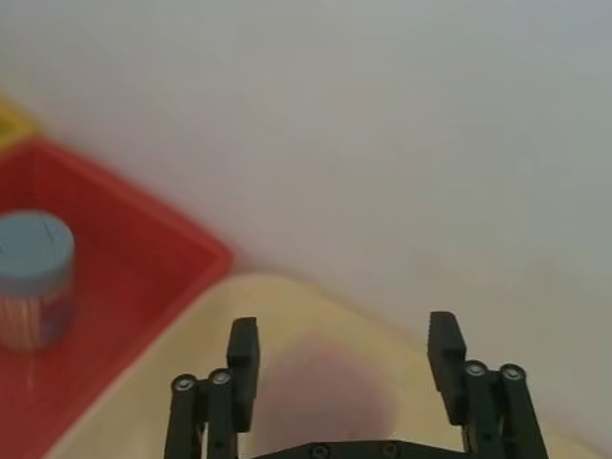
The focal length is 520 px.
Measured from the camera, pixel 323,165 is 31.2 centimetres away.
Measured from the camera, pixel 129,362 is 26.4 centimetres away.
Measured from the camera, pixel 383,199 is 30.2 centimetres away.
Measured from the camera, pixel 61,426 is 22.9 centimetres away.
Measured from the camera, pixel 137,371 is 26.3 centimetres away.
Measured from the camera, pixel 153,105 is 34.7 centimetres away.
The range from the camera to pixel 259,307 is 34.2 centimetres.
